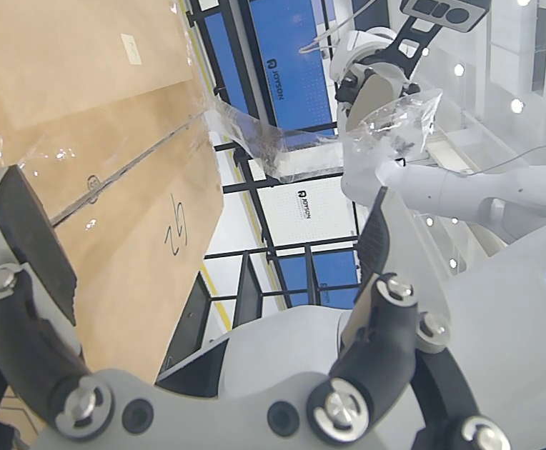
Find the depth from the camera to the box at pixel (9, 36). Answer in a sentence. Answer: From the viewpoint of this photo, the box at pixel (9, 36) is 4.0 inches away.
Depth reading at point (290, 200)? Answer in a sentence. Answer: The estimated depth of point (290, 200) from the camera is 135.9 inches.
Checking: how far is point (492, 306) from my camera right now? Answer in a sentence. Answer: From the viewpoint of this photo, point (492, 306) is 17.4 inches away.
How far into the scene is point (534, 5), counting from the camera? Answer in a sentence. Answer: The depth at point (534, 5) is 155.1 inches.
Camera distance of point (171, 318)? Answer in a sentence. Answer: As far as I can tell, point (171, 318) is 9.4 inches from the camera.
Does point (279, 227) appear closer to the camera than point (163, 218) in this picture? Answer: no
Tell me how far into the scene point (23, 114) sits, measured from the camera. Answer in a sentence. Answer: The camera sees point (23, 114) at a depth of 4.2 inches.
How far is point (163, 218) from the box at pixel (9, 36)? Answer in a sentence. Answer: The box at pixel (9, 36) lies at a distance from point (163, 218) of about 5.7 inches.
